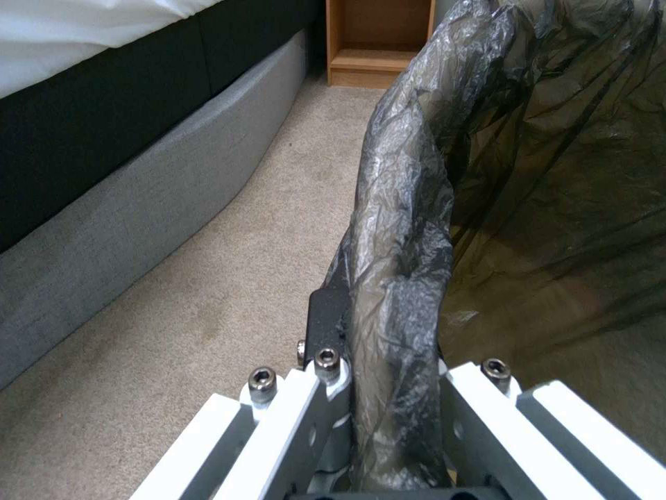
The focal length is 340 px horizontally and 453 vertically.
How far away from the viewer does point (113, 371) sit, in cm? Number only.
51.9

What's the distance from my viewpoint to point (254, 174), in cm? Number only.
92.7

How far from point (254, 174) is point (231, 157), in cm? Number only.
11.2

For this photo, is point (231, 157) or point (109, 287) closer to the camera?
point (109, 287)

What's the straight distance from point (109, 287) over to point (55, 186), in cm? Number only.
21.0

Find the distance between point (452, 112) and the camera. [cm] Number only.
13.1

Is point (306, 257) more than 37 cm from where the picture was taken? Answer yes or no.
Yes

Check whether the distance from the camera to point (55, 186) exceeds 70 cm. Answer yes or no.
No

